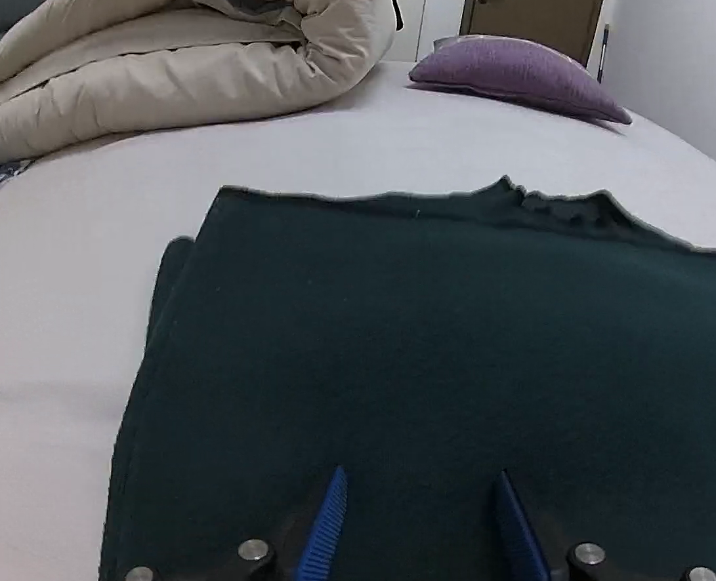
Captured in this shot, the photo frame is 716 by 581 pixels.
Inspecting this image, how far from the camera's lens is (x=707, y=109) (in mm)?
1270

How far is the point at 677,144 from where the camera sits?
69.8 cm

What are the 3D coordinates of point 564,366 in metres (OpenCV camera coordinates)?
(0.080, 0.028, 0.141)

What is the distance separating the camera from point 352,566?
0.289 ft

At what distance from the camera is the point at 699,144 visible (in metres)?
1.355

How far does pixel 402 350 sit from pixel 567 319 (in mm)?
79

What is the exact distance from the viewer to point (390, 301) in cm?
16.9

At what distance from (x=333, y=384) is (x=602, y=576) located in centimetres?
10.2

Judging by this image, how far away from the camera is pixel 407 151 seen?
37.2 cm

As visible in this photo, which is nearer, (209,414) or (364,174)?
(209,414)

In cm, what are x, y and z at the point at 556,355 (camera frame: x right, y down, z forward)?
(7.9, 2.4, 14.6)

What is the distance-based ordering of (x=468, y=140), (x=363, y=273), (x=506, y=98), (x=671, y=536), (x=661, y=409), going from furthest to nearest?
(x=506, y=98) > (x=468, y=140) > (x=363, y=273) > (x=661, y=409) > (x=671, y=536)

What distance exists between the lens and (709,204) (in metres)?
0.390

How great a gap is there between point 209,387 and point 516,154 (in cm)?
39.1

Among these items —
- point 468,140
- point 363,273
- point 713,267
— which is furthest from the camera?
point 468,140

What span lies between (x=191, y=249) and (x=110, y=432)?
0.329 ft

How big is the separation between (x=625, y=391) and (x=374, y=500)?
0.353 feet

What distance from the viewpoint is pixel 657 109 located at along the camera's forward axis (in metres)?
1.643

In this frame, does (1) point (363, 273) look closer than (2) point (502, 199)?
Yes

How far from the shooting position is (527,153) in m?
0.411

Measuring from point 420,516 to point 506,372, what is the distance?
0.065 metres

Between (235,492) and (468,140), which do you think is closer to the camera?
(235,492)

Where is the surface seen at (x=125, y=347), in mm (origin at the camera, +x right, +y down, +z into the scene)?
(-112, 21, 169)
